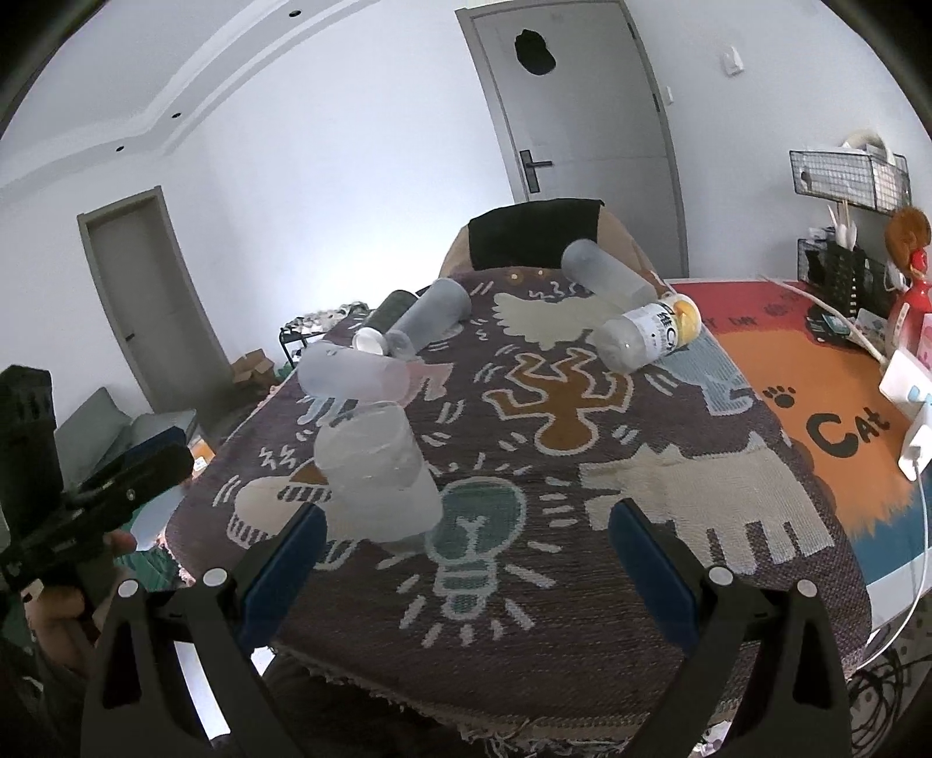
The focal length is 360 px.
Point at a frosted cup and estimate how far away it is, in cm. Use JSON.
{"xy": [386, 498], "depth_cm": 21.4}
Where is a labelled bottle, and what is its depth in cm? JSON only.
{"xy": [587, 264], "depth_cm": 55.0}
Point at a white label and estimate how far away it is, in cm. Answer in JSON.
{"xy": [655, 319], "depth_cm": 34.4}
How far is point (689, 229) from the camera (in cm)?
142.4
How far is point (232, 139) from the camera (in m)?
1.558
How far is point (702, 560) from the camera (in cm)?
17.8
